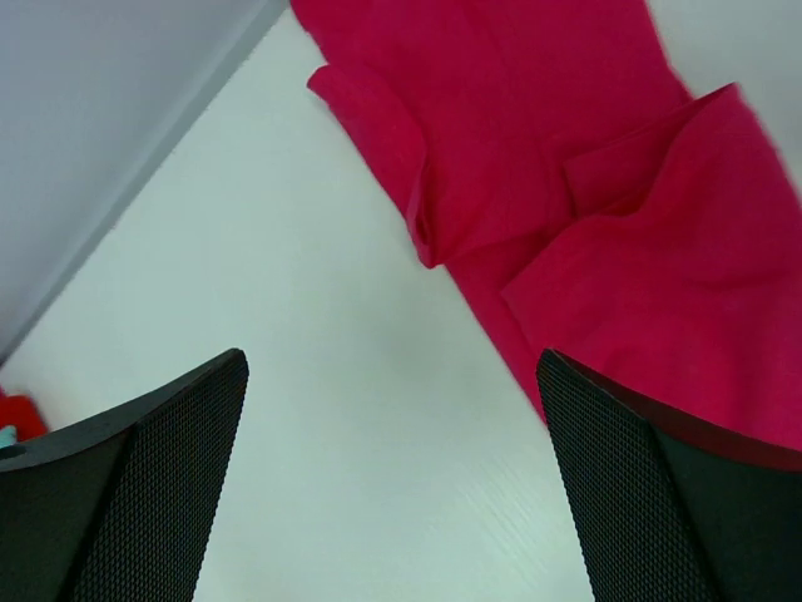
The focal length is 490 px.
[INFO] axial distance tip to the crimson cloth at <610, 220> (millimeters): 128
[INFO] the crimson cloth at <610, 220> side-to-side offset (millimeters; use signs: + is right): 121
